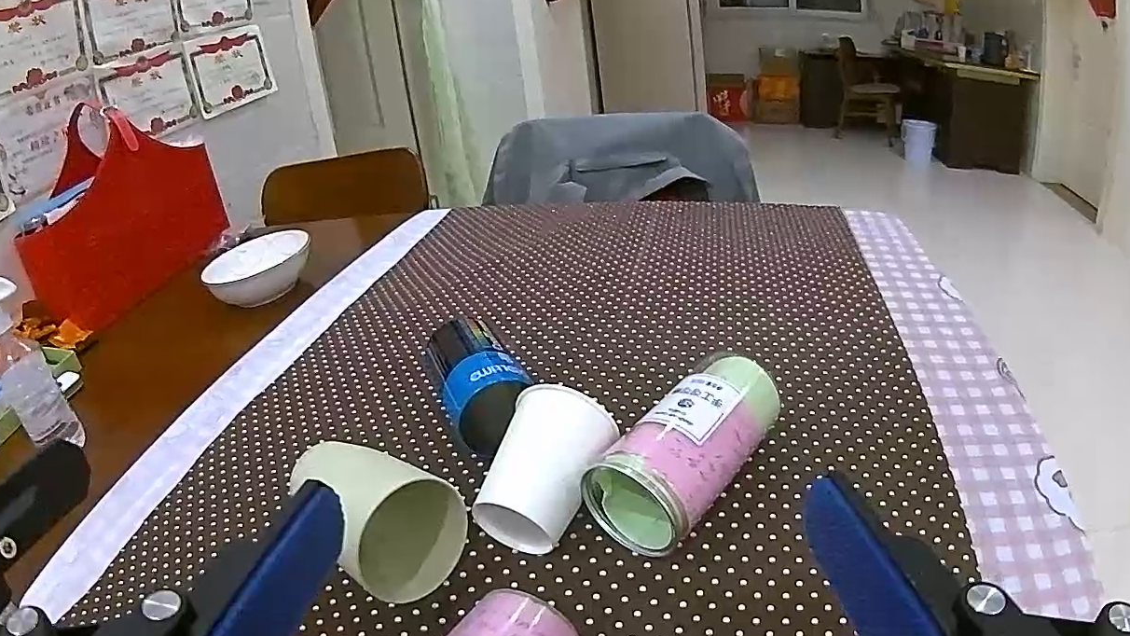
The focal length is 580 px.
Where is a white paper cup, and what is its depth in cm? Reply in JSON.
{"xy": [558, 433], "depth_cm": 33.7}
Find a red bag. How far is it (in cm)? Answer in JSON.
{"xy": [149, 214], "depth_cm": 80.2}
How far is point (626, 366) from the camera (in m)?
0.489
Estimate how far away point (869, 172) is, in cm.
317.3
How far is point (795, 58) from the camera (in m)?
4.367
